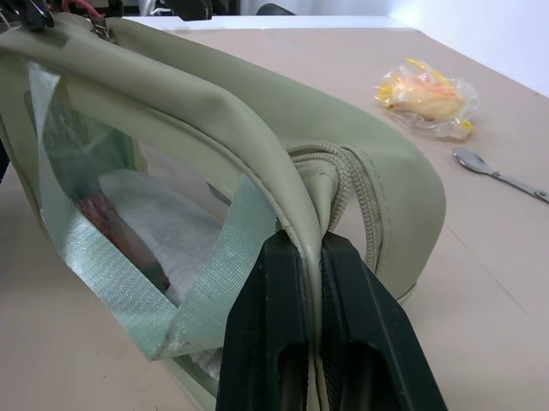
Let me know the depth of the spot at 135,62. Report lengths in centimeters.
12.2 cm

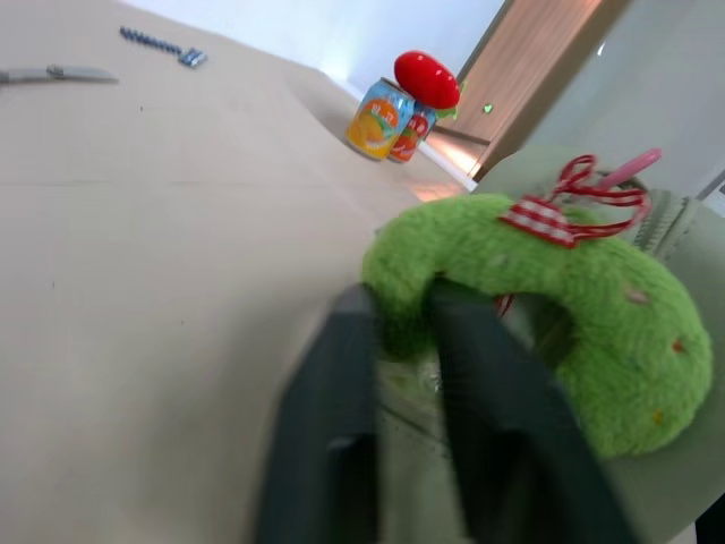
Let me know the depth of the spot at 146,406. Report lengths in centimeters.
16.5 cm

